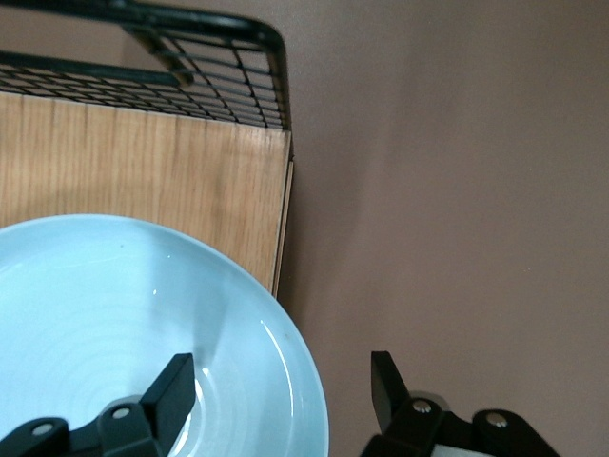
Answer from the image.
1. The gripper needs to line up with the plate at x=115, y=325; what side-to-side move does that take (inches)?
2.8 to the left
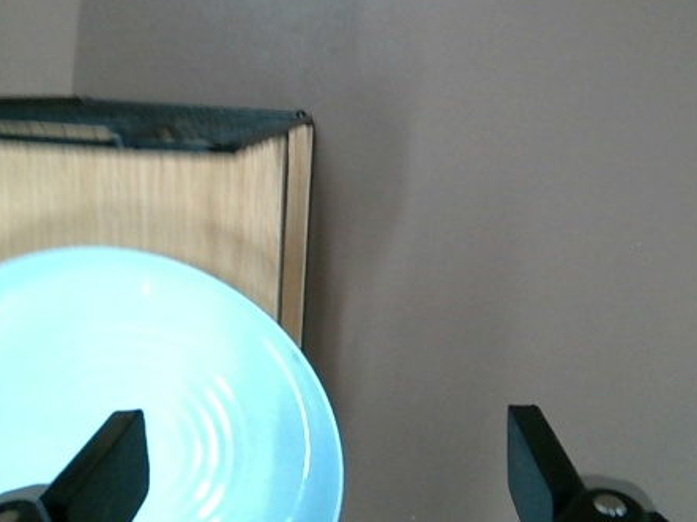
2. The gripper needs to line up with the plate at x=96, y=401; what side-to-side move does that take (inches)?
3.9 to the left
